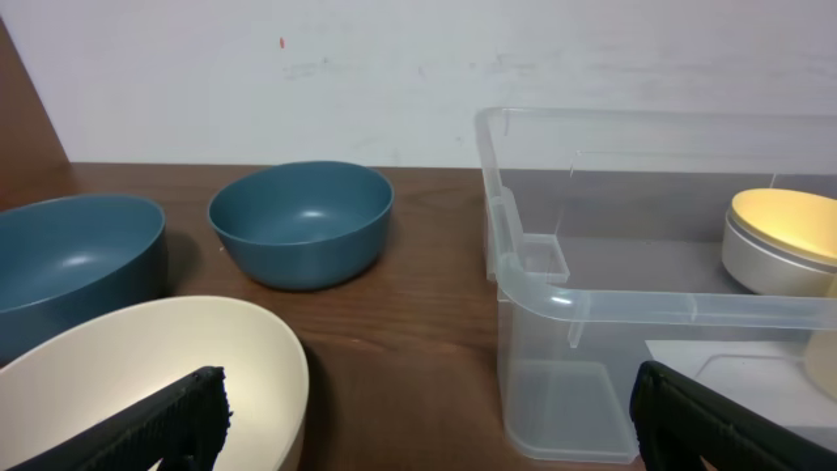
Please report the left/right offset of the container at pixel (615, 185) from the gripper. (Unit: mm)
187mm right
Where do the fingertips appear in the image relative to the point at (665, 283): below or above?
below
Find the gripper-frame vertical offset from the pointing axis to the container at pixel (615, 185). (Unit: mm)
63mm down
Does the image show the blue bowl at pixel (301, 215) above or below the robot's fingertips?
above
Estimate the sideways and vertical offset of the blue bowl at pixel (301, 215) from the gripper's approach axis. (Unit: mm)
133mm left / 113mm down
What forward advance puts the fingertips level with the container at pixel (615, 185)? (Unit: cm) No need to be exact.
32cm
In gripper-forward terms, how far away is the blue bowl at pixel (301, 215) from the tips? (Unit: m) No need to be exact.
0.36m
